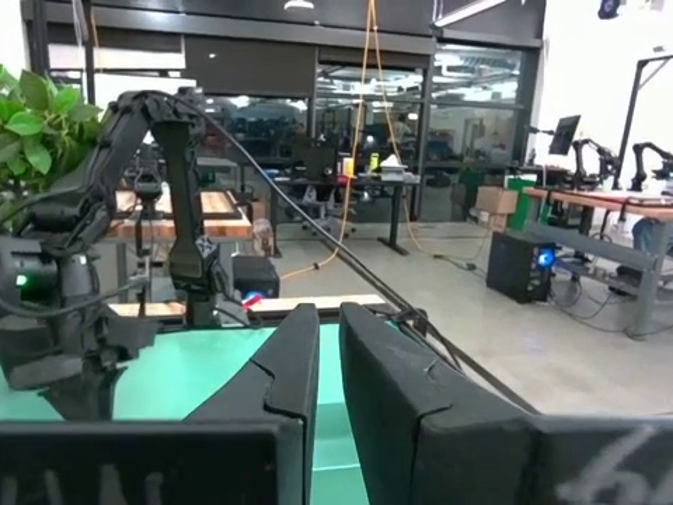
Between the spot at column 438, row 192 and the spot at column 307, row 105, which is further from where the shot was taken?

the spot at column 438, row 192

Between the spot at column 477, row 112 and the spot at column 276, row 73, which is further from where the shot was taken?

the spot at column 477, row 112

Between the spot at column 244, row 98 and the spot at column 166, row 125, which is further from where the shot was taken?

the spot at column 244, row 98

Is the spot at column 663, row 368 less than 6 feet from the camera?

nope

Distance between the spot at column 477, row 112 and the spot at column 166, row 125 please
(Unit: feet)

approx. 16.5 feet

